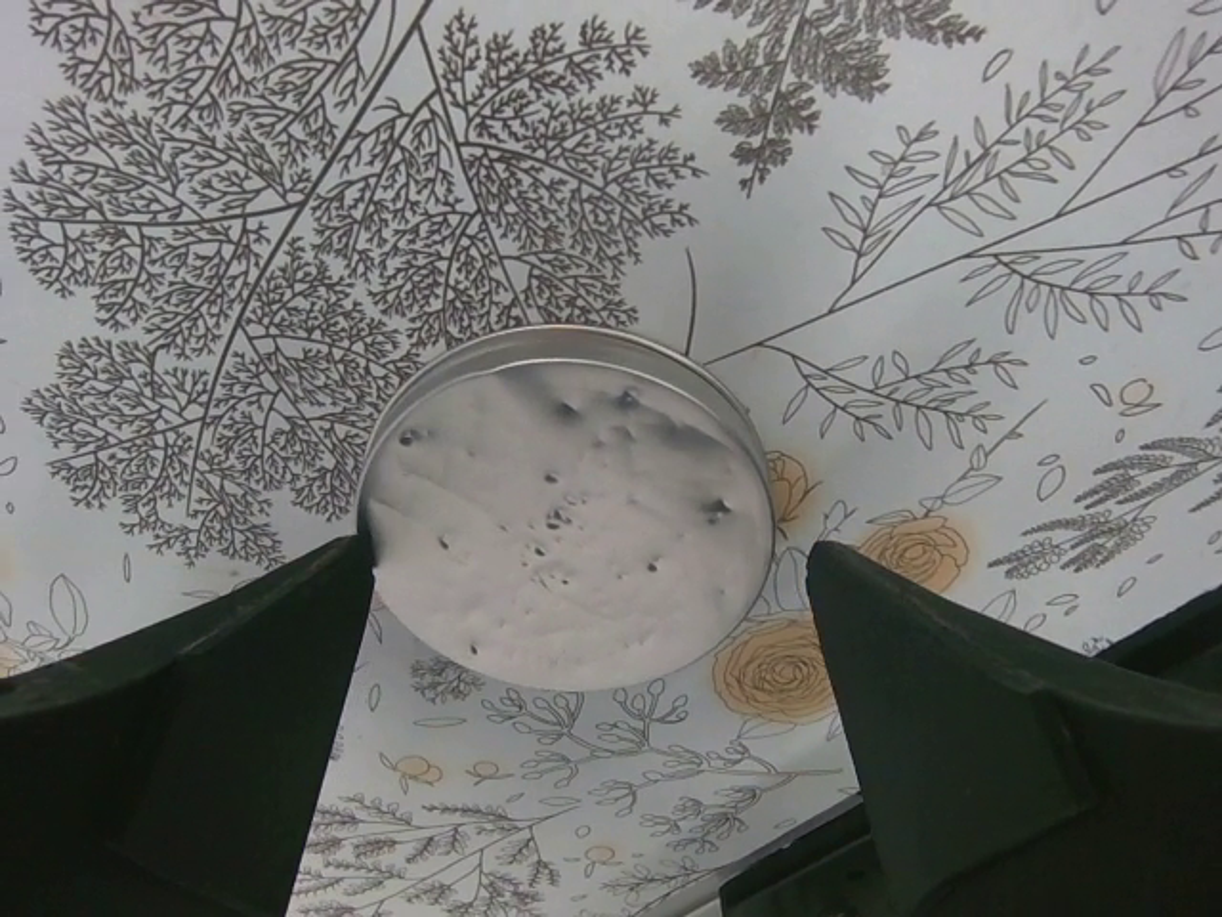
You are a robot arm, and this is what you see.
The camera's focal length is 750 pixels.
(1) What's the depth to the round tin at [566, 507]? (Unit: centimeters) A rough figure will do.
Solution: Around 14 cm.
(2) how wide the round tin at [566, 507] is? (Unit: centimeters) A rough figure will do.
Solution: Around 8 cm.
